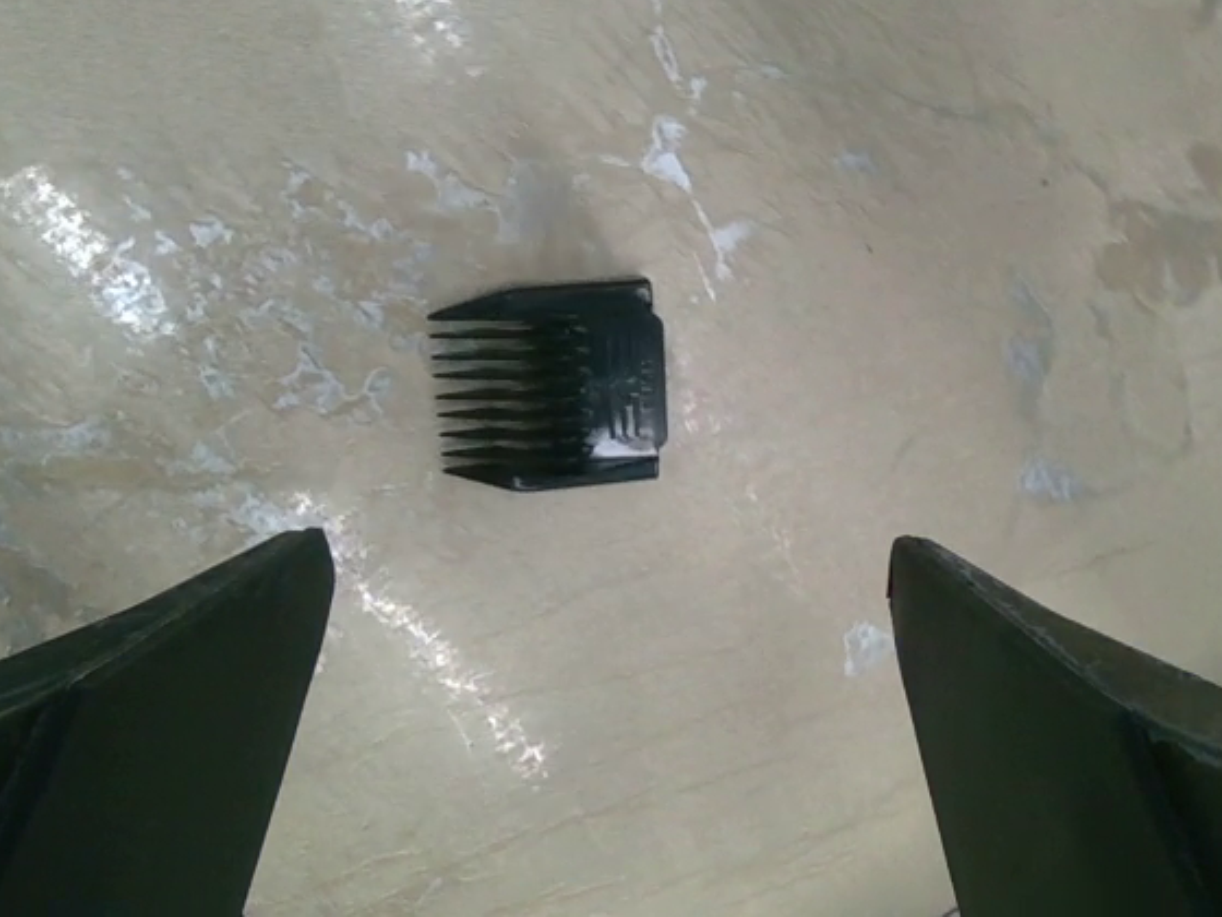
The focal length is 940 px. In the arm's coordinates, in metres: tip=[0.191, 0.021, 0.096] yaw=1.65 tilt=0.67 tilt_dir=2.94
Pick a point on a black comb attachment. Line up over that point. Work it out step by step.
Black comb attachment: at (548, 359)
Going straight down, the gripper lands at: (547, 439)
Gap right in the picture ≈ 0.001 m
Gap up in the picture ≈ 0.019 m
Picture right, in the arm's axes = (cos(yaw), sin(yaw)) = (cos(1.65), sin(1.65)) = (-0.079, 0.997)
Picture up, in the arm's axes = (-sin(yaw), cos(yaw)) = (-0.997, -0.079)
Move = gap right × picture right + gap up × picture up = 0.001 × (-0.079, 0.997) + 0.019 × (-0.997, -0.079) = (-0.019, -0.001) m
New position = tip + move = (0.191, 0.021) + (-0.019, -0.001) = (0.172, 0.020) m
Distance to move = √((-0.019)² + (-0.001)²) = 0.019 m
Lined up already (within 0.02 m)? 0.019 < 0.02, so yes
